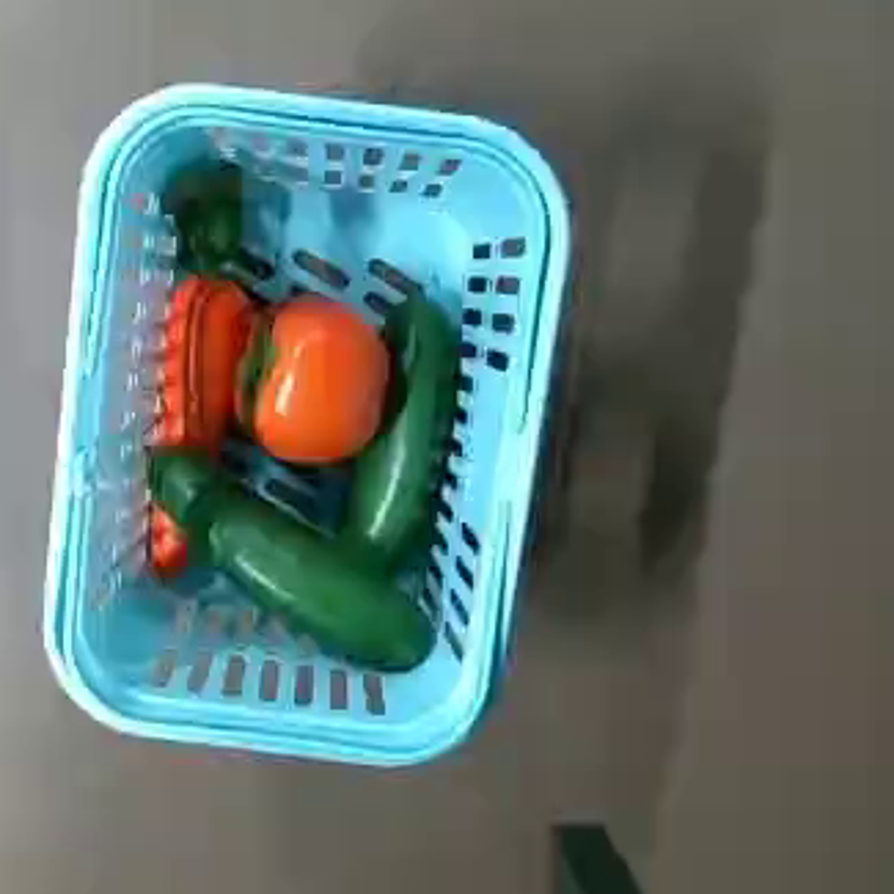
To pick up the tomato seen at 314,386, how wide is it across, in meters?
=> 0.060 m.
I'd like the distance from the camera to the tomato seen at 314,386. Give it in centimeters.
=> 51.3 cm.
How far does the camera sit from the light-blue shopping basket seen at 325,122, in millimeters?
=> 428 mm.
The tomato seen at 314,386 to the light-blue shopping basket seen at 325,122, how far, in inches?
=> 5.2 in.
